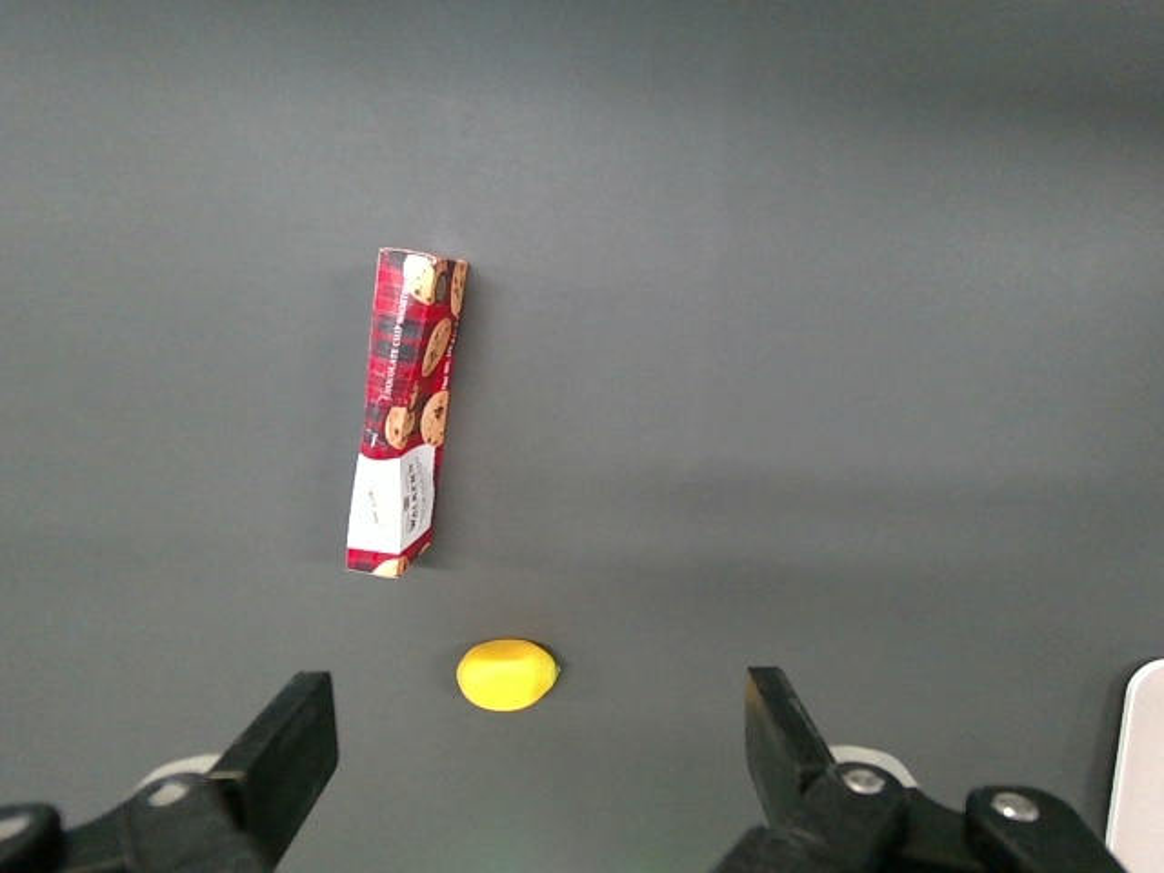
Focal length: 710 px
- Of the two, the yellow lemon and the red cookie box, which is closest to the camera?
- the red cookie box
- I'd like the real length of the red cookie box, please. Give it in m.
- 0.226 metres
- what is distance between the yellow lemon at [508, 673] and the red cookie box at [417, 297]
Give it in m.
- 0.302 metres
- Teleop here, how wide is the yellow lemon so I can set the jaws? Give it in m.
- 0.056 metres
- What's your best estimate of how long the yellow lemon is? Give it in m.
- 0.081 metres
